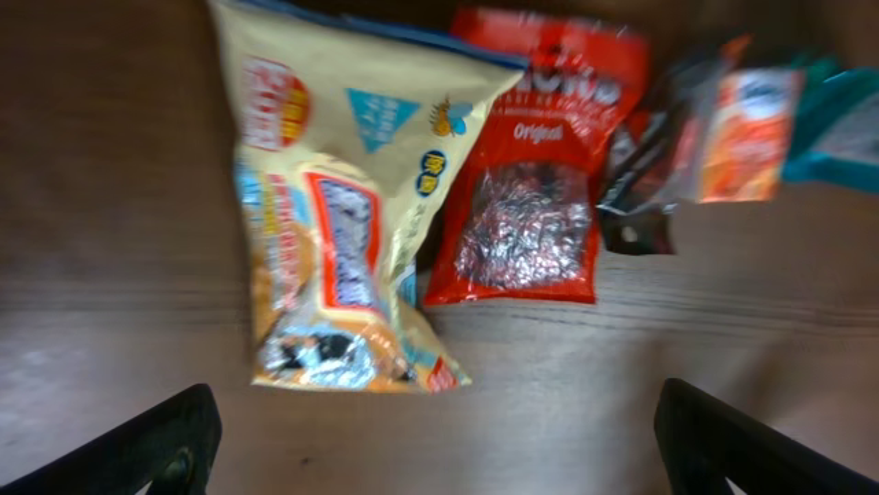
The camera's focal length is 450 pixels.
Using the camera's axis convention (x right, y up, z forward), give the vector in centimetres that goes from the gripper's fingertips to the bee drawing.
(0.3, 9.3, 10.5)

